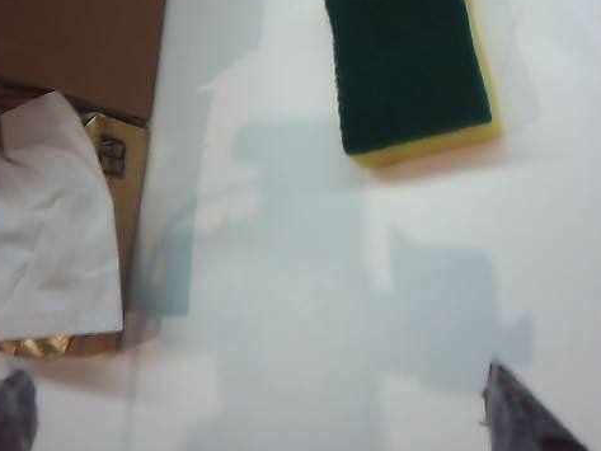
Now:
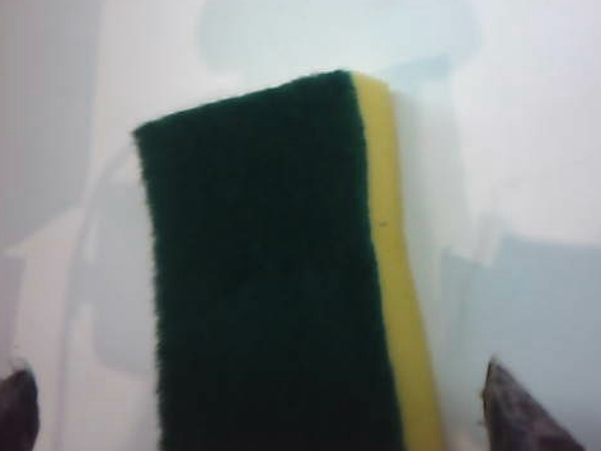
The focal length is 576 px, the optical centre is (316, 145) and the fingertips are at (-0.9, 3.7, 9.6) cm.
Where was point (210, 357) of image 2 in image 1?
[372, 81]
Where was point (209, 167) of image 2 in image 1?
out of view
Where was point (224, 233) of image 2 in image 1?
[376, 14]
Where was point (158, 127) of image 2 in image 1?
out of view
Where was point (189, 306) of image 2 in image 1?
[357, 57]
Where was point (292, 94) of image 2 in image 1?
out of view
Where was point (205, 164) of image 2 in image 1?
out of view
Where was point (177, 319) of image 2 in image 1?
[349, 65]
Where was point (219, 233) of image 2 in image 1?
[373, 15]
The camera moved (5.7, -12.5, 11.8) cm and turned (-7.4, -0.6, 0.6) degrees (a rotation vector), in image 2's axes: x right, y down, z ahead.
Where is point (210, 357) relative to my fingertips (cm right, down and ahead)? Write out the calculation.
Same point in image 1: (372, 81)
Lens distortion: small
With the camera's turn undone = (372, 81) rotated by (7.4, 0.6, -0.6) degrees = (378, 3)
Disparity in y = 3 - 357 = -354 px
Pixels from centre = 3 - 145 = -142 px
Depth = (focal length * move down - pixels from centre * move ahead) / disparity = (576 * (-12.5) - (-142) * 11.8) / (-354) = (-7200 - (-1675.6)) / (-354) = -5524.4 / (-354) = 15.6 cm
Right of the camera = (x - centre x) * depth / focal length = (210 - 316) * 15.6 / 576 = -2.9 cm
Down from the camera = (y - centre y) * depth / focal length = (357 - 145) * 15.6 / 576 = 5.7 cm
Offset = (right, down, depth) - fingertips = (-2.9, 5.7, 15.6) - (-0.9, 3.7, 9.6) = (-2.0, 2.0, 6.0) cm
Between the fingers? no
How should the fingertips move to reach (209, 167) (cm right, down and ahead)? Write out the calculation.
Same point in image 1: out of view, so can't triangulate
Depth by eye: about 15.8 cm
Right of the camera = (x - centre x) * depth / focal length = (209 - 316) * 15.8 / 576 = -2.9 cm
Down from the camera = (y - centre y) * depth / focal length = (167 - 145) * 15.8 / 576 = 0.6 cm
Offset = (right, down, depth) - fingertips = (-2.9, 0.6, 15.8) - (-0.9, 3.7, 9.6) = (-2.0, -3.1, 6.2) cm
Between the fingers? no
